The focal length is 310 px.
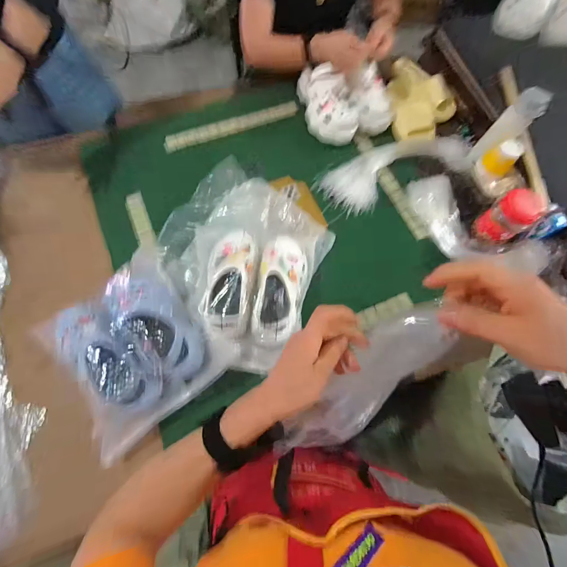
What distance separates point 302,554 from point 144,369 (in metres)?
0.465

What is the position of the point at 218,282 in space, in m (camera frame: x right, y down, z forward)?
(-0.134, -0.003, 0.633)

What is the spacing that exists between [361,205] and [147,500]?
770mm

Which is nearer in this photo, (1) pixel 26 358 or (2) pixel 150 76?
(1) pixel 26 358

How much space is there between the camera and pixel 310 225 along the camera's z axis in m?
0.788

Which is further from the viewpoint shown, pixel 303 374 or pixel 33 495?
pixel 33 495

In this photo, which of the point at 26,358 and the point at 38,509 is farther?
the point at 26,358

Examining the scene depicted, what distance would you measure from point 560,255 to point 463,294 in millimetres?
733

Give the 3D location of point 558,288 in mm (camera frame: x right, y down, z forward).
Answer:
(688, 14, 771)

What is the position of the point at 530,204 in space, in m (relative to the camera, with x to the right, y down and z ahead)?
(0.566, -0.182, 0.707)

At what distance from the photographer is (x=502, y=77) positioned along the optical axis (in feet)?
2.970

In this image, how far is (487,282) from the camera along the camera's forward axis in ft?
0.760

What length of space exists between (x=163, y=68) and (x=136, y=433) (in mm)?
2305

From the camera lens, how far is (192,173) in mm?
1001

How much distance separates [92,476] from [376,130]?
1.109m

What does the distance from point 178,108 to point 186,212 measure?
0.473 metres

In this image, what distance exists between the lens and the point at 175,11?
2.003 m

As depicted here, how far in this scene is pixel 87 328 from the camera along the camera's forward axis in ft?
2.010

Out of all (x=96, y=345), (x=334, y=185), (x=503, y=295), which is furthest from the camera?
(x=334, y=185)

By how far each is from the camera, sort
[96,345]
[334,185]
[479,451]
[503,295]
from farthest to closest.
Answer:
[334,185] → [479,451] → [96,345] → [503,295]

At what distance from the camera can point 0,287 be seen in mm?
713

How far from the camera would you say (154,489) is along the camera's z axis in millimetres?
286

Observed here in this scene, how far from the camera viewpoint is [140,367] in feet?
1.909
